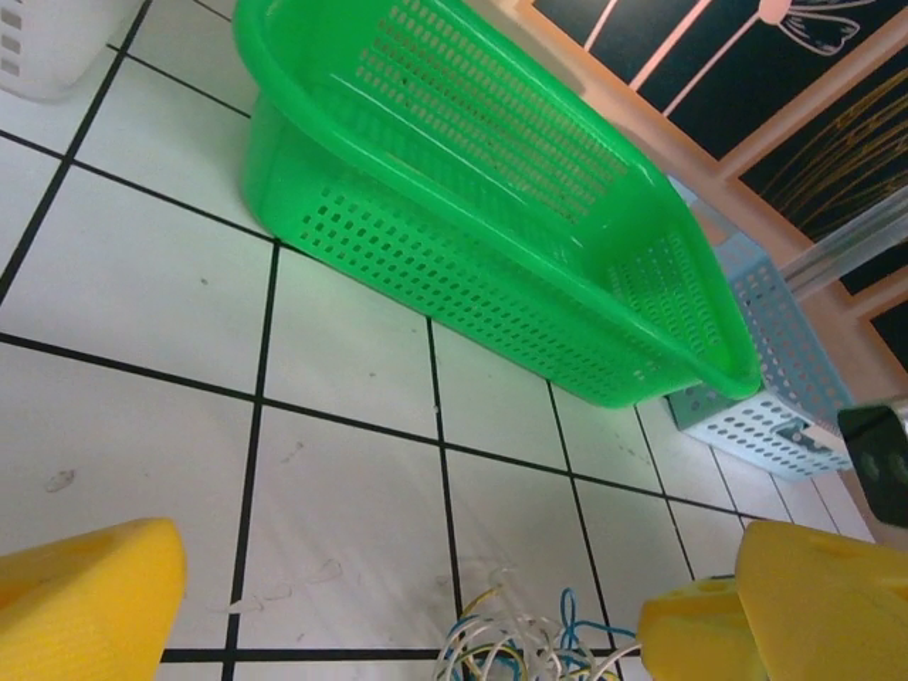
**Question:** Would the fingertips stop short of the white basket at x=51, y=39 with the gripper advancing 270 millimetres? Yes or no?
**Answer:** no

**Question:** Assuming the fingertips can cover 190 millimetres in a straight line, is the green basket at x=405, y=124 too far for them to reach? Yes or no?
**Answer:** yes

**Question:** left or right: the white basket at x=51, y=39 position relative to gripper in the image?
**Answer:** left

